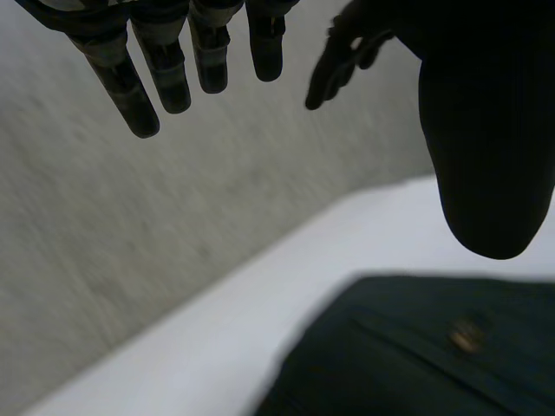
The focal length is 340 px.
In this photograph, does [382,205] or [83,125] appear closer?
[83,125]

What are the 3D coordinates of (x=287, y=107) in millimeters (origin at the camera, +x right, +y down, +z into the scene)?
(22, -250, 825)

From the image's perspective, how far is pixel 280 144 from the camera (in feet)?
2.642

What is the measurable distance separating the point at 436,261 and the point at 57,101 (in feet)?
2.032

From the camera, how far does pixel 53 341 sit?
0.527 m

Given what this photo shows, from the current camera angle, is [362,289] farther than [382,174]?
No

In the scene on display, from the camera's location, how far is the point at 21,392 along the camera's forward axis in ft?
1.644

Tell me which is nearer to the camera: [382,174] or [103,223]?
[103,223]

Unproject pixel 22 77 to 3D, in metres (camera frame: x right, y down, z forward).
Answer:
(-0.402, -0.210, 0.530)

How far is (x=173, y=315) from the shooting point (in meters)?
0.625

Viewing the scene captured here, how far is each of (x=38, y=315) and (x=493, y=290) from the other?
61.1 centimetres

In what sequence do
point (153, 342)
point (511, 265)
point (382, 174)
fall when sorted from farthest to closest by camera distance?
point (382, 174)
point (153, 342)
point (511, 265)

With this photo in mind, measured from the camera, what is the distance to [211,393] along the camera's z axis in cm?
34.7

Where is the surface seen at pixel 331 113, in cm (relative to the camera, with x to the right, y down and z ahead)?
(14.2, -25.9, 90.8)

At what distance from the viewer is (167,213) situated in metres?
0.643

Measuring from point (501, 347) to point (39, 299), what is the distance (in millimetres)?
601

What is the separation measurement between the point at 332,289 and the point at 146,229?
362 mm

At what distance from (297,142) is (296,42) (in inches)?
10.24

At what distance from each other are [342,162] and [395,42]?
496 millimetres

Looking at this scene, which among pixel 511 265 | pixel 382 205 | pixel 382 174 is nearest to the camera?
pixel 511 265

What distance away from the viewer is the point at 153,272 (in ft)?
2.034

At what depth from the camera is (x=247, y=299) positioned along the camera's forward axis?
541 mm

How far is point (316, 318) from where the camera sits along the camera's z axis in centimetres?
39.7
